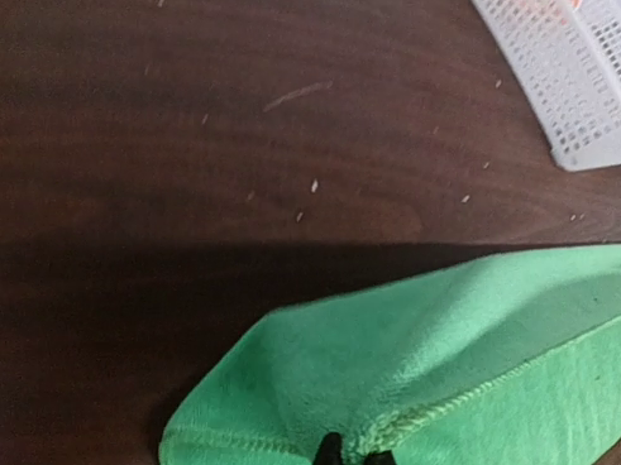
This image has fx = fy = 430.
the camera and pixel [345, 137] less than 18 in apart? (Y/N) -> Y
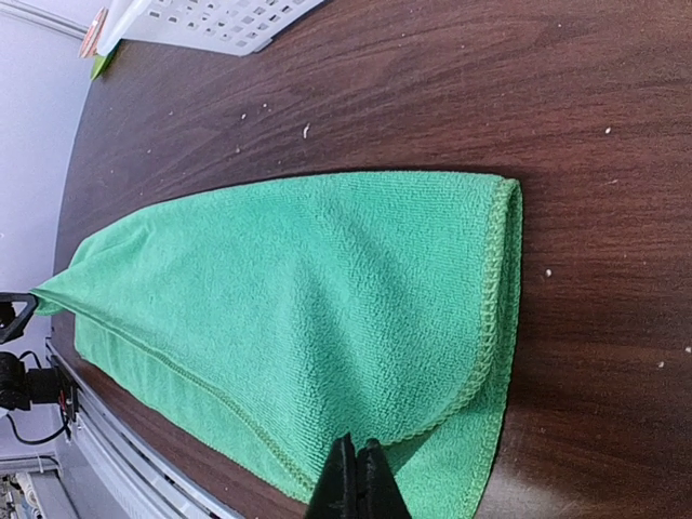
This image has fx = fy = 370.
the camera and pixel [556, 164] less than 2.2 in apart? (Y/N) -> N
